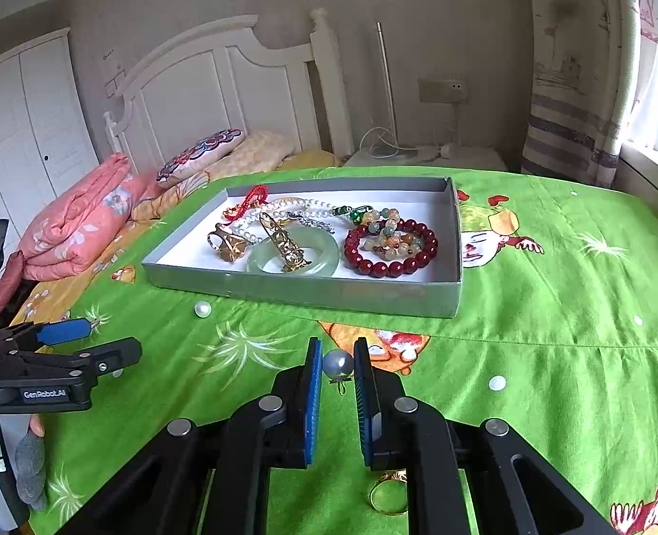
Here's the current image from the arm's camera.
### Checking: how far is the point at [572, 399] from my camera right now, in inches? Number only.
4

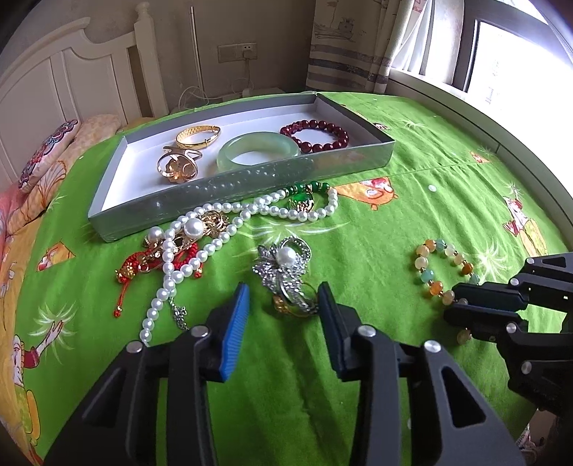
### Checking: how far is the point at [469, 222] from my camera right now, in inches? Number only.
7

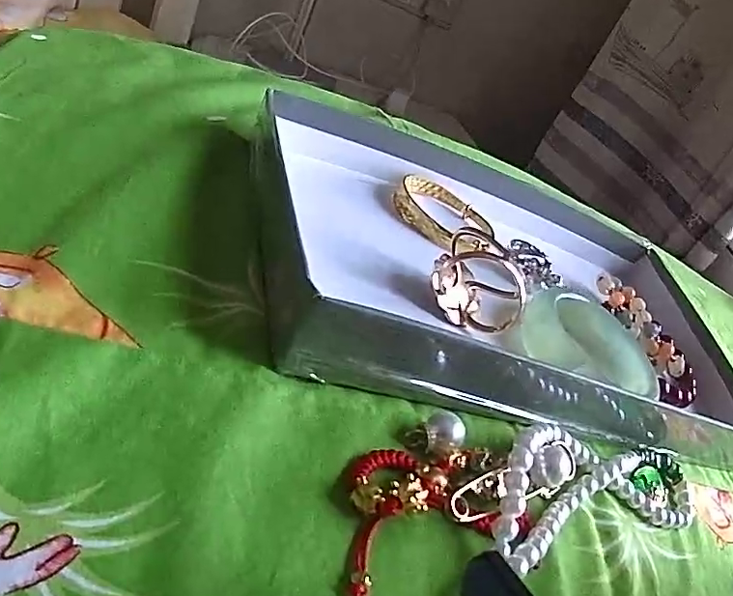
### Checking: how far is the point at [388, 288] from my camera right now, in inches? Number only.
10

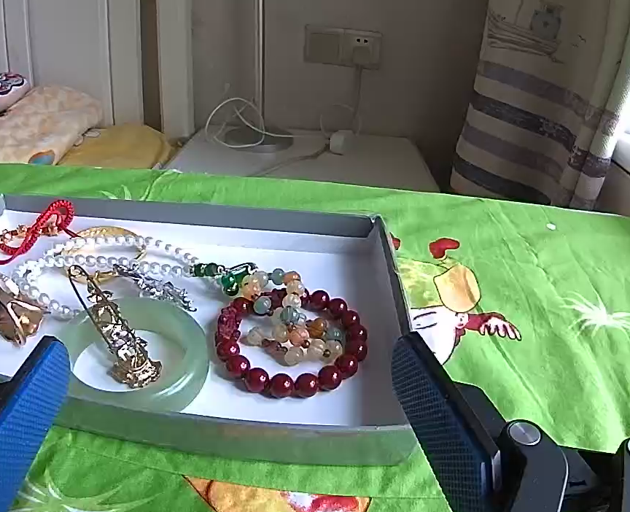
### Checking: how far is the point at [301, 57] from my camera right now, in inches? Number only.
37

